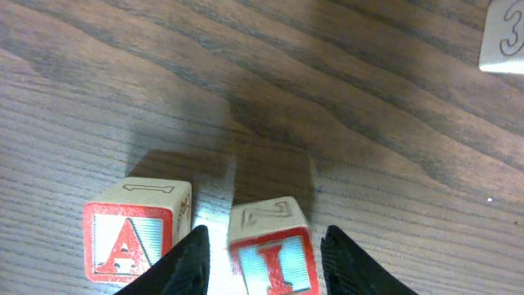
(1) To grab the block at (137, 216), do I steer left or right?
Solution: left
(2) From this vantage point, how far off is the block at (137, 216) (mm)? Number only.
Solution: 85
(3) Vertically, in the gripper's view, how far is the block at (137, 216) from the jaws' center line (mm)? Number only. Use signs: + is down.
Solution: -15
